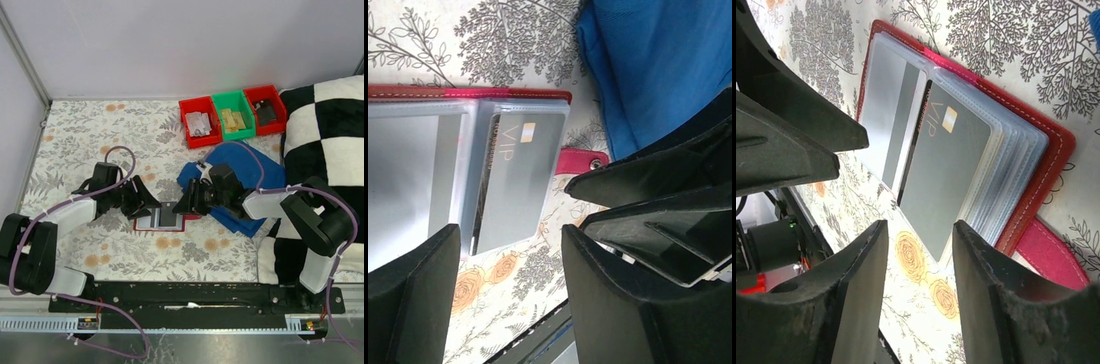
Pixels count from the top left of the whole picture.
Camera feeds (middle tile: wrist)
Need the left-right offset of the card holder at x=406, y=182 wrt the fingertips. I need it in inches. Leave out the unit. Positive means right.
-1.8
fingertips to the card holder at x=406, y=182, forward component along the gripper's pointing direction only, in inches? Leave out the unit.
0.4
